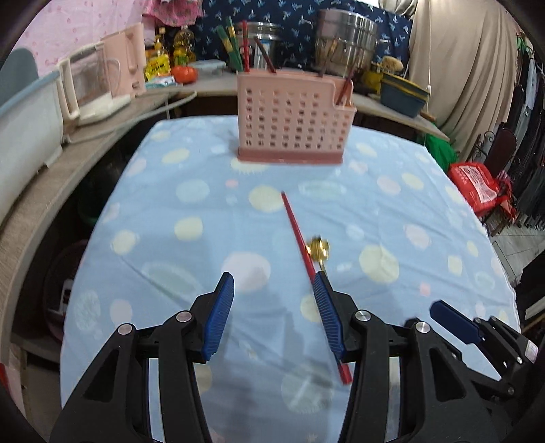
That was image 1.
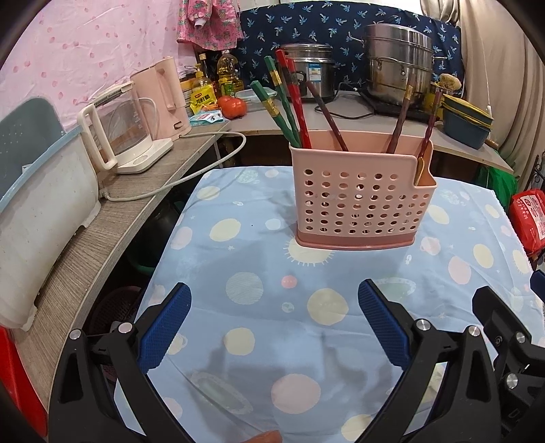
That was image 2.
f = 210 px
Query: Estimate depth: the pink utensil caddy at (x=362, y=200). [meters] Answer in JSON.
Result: {"value_m": 0.224}
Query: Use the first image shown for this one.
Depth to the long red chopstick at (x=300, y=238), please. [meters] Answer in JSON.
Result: {"value_m": 0.236}
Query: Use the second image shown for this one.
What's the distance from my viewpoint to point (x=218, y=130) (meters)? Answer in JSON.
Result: {"value_m": 0.526}
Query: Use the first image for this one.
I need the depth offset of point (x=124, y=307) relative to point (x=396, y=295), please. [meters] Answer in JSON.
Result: {"value_m": -0.032}
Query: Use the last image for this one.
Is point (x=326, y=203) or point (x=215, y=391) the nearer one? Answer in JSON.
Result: {"value": "point (x=215, y=391)"}
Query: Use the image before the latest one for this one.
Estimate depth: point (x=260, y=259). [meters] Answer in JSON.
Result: {"value_m": 0.216}
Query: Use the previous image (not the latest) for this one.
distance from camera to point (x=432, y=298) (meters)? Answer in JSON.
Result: {"value_m": 0.187}
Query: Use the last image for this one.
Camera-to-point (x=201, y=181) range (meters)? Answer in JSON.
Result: {"value_m": 0.449}
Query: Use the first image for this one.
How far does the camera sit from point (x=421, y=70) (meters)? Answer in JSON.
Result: {"value_m": 0.696}
